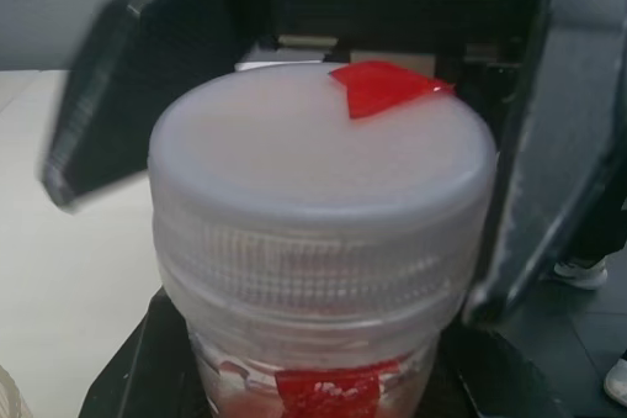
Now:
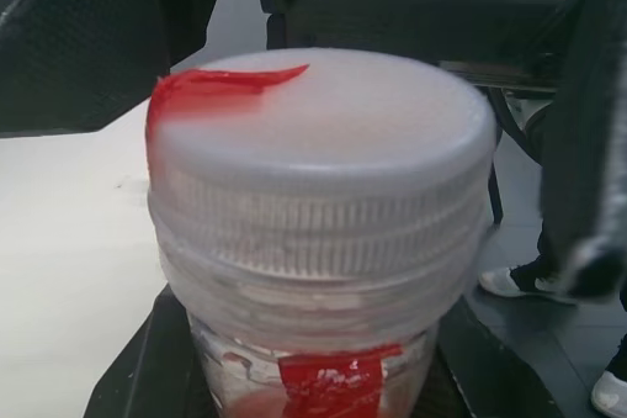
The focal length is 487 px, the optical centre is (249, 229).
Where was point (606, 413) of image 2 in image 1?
[619, 401]
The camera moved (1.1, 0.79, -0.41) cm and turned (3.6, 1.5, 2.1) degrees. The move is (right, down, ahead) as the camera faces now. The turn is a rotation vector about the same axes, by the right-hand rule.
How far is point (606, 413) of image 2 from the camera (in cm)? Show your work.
In image 1: (619, 401)
Lens distortion: too large to triangulate
Depth by eye: about 103.3 cm
